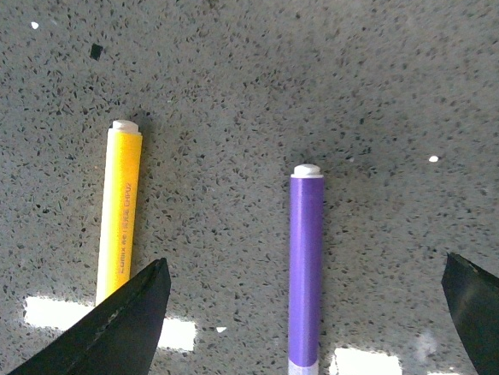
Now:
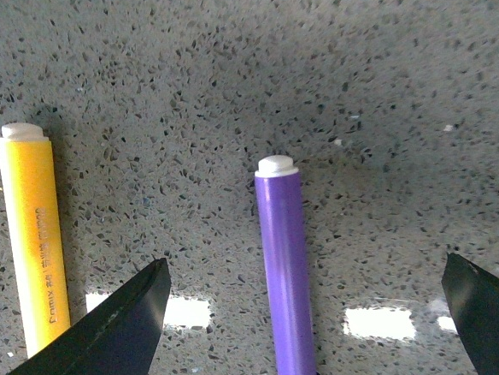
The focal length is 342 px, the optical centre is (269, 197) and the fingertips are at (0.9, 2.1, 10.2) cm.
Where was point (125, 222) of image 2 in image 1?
[185, 202]
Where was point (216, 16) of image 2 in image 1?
[275, 62]
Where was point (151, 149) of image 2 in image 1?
[214, 150]
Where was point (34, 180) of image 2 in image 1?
[126, 161]
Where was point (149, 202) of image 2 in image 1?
[206, 189]
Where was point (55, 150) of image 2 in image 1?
[143, 143]
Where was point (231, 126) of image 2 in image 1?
[275, 140]
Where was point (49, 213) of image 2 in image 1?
[132, 188]
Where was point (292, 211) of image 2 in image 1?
[316, 204]
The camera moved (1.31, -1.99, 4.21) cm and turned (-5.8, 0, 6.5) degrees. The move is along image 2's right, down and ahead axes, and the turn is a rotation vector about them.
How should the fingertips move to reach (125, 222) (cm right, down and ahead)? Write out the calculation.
Match in image 1: (185, 202)
Lens distortion: small
With the camera's turn undone = (185, 202) rotated by (5.8, 0, -6.5) degrees = (184, 177)
Shift in x = 184 − 125 = 59 px
Pixels from centre = 184 − 269 = -85 px
Depth = (focal length × move right − pixels from centre × move ahead) / shift = (342 × 1.31 − (-85) × 4.21) / 59 = (448.02 − (-357.85)) / 59 = 805.87 / 59 = 13.7 cm
Right of the camera = (x − centre x) × depth / focal length = (125 − 269) × 13.7 / 342 = -5.8 cm
Down from the camera = (y − centre y) × depth / focal length = (222 − 197) × 13.7 / 342 = 1.0 cm
Offset = (right, down, depth) − fingertips = (-5.8, 1.0, 13.7) − (0.9, 2.1, 10.2) = (-6.7, -1.1, 3.5) cm
Would closing now pinch that exact spot? no
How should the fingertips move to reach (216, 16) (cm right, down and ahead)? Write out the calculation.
Match in image 1: (275, 62)
Lens distortion: small
With the camera's turn undone = (275, 62) rotated by (5.8, 0, -6.5) degrees = (257, 20)
Shift in x = 257 − 216 = 41 px
Pixels from centre = 257 − 269 = -12 px
Depth = (focal length × move right − pixels from centre × move ahead) / shift = (342 × 1.31 − (-12) × 4.21) / 41 = (448.02 − (-50.52)) / 41 = 498.54 / 41 = 12.2 cm
Right of the camera = (x − centre x) × depth / focal length = (216 − 269) × 12.2 / 342 = -1.9 cm
Down from the camera = (y − centre y) × depth / focal length = (16 − 197) × 12.2 / 342 = -6.5 cm
Offset = (right, down, depth) − fingertips = (-1.9, -6.5, 12.2) − (0.9, 2.1, 10.2) = (-2.8, -8.6, 2.0) cm
Would closing now pinch that exact spot? no
